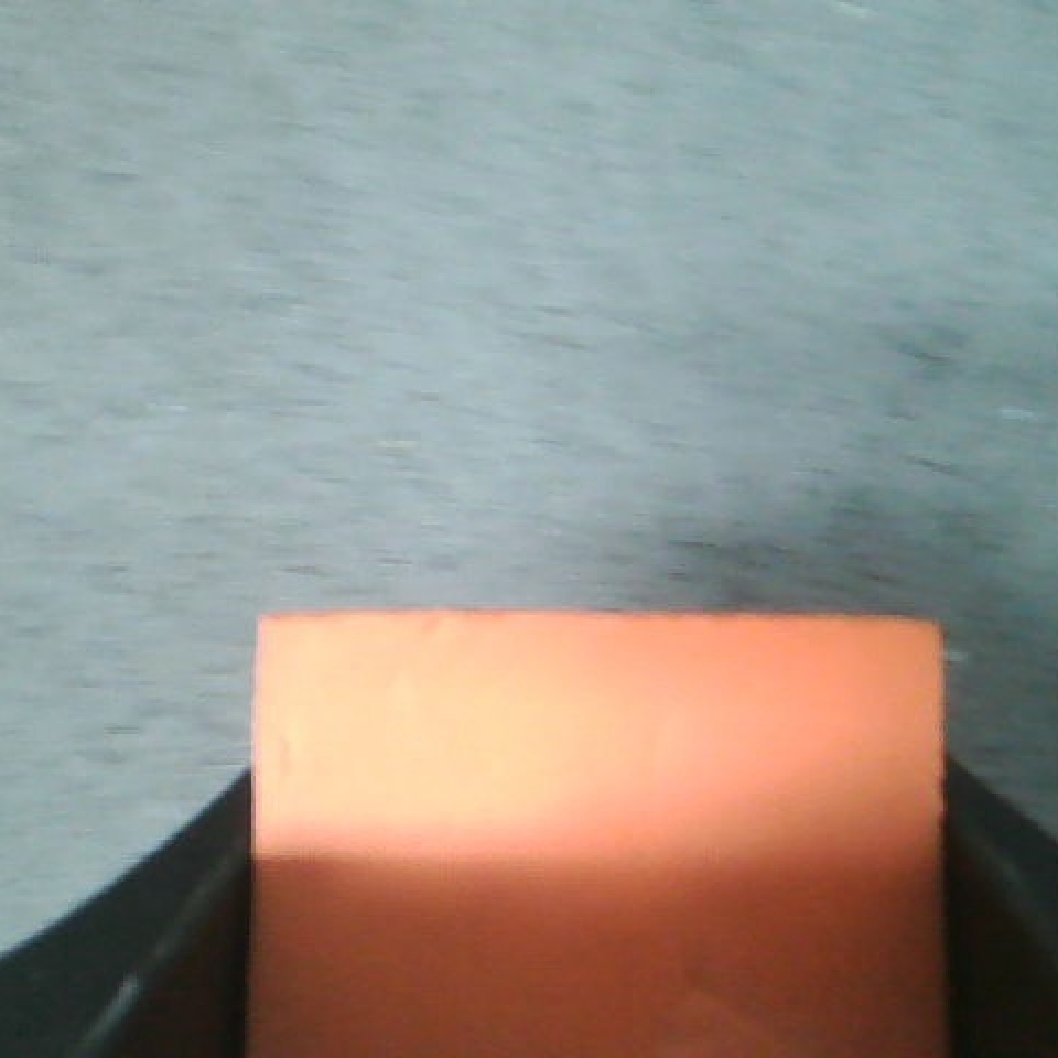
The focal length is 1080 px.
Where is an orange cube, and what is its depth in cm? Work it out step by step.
Pixel: (598, 825)
Edge pixels: (254, 834), (940, 834)
Size in pixels = 940 − 254 = 686 px
Actual size ≈ 5.7 cm
Depth = focal length × actual size / size in pixels = 1080 × 5.7 / 686 = 9.0 cm
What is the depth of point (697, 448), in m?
0.237
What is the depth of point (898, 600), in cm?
22.6
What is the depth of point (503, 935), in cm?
8.9
